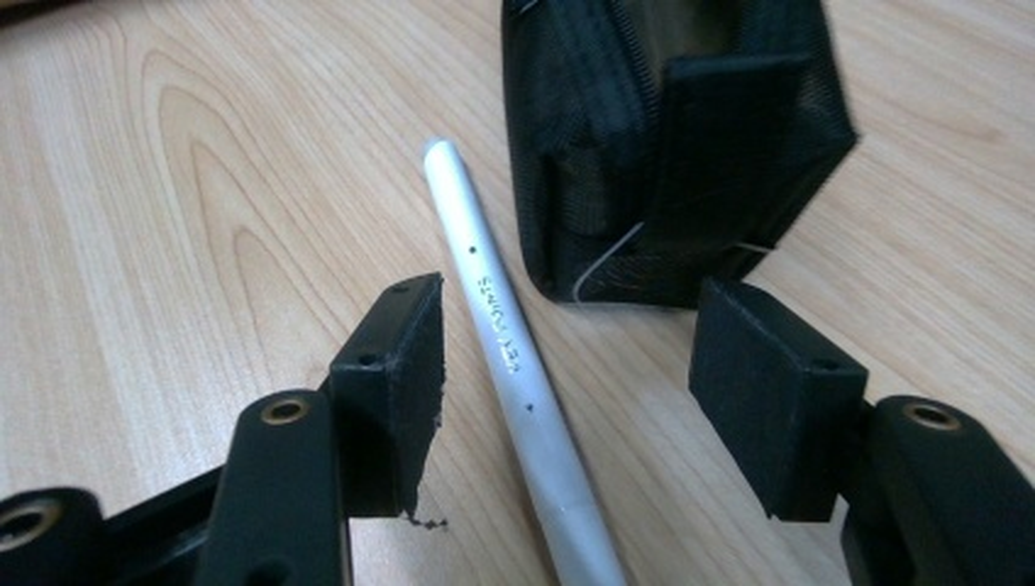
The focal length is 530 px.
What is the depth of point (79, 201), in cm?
17.8
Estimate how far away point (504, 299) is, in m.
0.140
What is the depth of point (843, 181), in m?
0.169
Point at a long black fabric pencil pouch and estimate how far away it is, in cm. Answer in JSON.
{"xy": [679, 133], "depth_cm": 7.8}
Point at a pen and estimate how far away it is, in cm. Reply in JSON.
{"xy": [584, 555], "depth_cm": 10.7}
